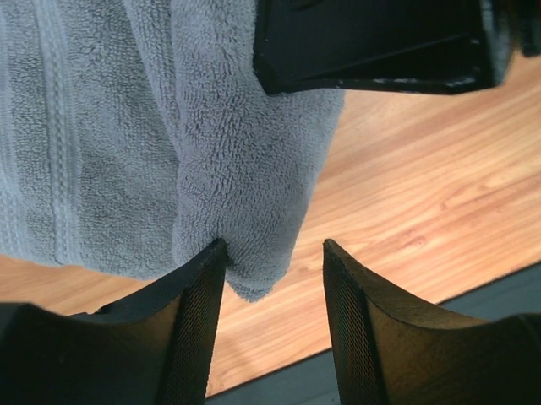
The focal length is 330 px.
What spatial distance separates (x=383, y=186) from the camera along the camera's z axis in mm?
187

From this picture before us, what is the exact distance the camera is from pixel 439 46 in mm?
64

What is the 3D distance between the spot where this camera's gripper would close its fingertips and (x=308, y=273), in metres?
0.07

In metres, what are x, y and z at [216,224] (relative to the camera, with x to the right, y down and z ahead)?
(-0.024, 0.008, 0.136)

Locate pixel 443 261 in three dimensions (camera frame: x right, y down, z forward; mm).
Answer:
(109, 37, 214)

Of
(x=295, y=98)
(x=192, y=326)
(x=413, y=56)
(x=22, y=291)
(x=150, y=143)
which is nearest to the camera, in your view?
(x=413, y=56)

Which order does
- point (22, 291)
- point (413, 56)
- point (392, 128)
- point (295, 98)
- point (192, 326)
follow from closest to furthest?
point (413, 56) < point (192, 326) < point (295, 98) < point (392, 128) < point (22, 291)

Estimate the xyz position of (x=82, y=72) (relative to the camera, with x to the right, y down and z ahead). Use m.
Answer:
(-0.079, -0.054, 0.133)

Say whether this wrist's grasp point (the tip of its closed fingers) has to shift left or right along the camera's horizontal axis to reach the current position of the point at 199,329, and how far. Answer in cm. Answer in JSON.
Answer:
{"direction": "left", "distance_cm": 2.2}

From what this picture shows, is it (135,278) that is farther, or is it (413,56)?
(135,278)

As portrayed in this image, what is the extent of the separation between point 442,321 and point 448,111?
0.456 feet

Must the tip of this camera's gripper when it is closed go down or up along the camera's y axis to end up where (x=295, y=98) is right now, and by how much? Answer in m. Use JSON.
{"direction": "up", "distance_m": 0.059}

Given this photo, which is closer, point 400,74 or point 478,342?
point 478,342

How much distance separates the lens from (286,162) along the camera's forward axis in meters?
0.12

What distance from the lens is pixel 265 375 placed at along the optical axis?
24.9 cm

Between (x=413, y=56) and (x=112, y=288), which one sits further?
(x=112, y=288)

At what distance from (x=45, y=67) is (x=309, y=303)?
0.19m

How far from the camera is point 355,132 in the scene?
0.17 meters

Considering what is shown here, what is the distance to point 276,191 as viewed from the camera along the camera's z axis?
0.13 m

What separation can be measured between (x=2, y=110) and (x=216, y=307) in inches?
4.62

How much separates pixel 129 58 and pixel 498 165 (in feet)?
0.65

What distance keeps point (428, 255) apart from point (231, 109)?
0.16 metres

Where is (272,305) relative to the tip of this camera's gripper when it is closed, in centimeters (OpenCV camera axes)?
(-0.1, 4.6, 7.0)

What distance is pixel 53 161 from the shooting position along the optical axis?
0.458ft

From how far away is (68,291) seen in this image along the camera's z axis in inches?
7.96

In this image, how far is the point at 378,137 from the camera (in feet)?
0.57

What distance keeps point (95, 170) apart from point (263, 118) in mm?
82
